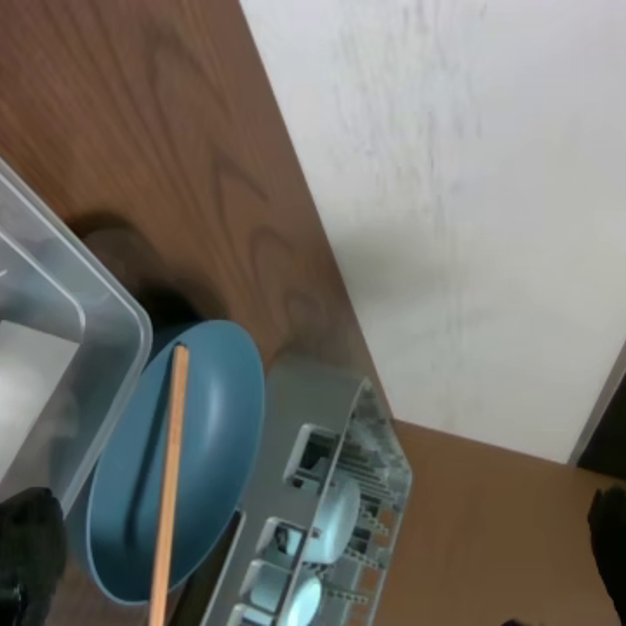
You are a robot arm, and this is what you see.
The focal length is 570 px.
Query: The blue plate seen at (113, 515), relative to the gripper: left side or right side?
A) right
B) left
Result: B)
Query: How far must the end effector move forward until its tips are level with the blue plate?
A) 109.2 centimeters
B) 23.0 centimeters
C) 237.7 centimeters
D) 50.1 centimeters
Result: B)
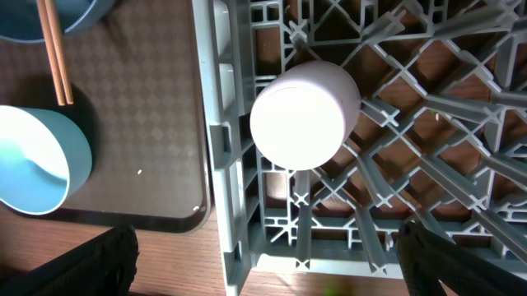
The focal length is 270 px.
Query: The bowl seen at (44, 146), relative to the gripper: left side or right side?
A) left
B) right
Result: A)
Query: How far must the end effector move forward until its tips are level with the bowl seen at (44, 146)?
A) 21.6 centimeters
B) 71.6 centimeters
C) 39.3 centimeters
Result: A)
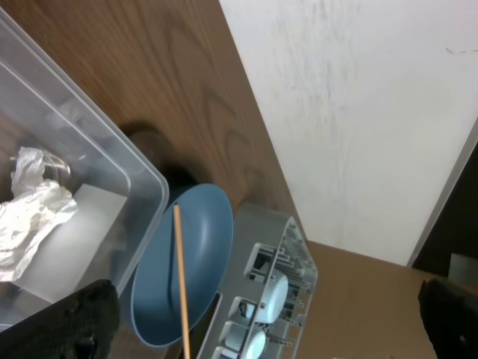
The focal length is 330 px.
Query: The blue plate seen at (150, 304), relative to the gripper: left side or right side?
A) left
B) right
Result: A)
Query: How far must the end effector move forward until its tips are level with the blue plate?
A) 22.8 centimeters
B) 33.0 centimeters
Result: A)
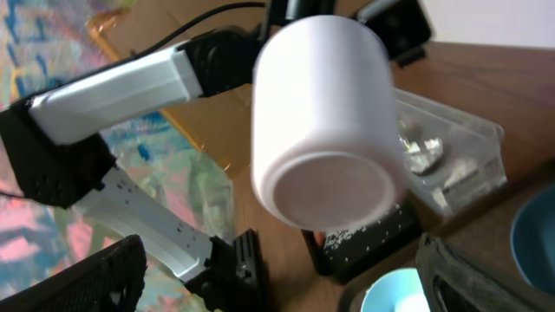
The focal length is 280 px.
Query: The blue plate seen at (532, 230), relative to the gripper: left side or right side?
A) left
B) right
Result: B)
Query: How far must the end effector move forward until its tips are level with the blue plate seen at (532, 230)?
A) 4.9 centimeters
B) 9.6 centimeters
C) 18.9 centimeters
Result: C)
